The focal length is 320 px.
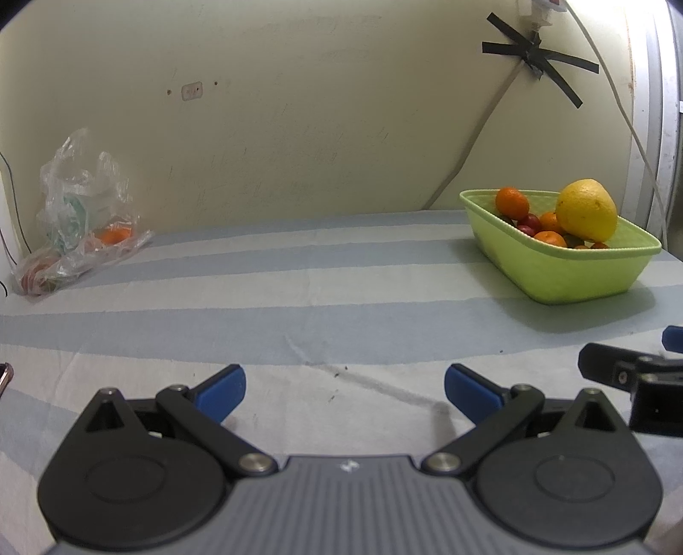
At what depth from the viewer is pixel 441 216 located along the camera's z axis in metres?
0.411

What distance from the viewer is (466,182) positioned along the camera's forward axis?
0.434m

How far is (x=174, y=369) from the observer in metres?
0.186

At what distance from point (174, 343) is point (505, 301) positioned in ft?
0.823

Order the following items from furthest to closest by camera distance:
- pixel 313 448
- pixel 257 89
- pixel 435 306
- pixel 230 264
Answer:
pixel 257 89 → pixel 230 264 → pixel 435 306 → pixel 313 448

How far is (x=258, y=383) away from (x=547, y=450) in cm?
15.5

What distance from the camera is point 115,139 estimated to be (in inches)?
14.40

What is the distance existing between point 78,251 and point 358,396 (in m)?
0.415

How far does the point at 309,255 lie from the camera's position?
1.041 feet

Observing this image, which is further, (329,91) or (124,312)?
(329,91)

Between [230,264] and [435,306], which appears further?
[230,264]

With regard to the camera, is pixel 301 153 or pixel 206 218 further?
pixel 206 218

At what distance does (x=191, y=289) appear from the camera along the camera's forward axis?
27.8 cm

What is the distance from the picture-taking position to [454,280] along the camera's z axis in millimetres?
254

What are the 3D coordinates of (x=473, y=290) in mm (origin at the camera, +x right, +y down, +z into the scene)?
(99, -2, 240)

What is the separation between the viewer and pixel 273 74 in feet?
1.137

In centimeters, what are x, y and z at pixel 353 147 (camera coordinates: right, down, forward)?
(0.7, -20.0, 40.7)

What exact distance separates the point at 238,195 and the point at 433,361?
0.380m

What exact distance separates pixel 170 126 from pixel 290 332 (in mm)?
385

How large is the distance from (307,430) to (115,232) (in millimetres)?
428

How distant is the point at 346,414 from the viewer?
0.154 metres

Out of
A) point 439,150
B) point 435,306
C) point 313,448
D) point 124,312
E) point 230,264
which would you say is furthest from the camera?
point 439,150

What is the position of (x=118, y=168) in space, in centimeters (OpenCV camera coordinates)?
(-35.5, -19.2, 37.1)
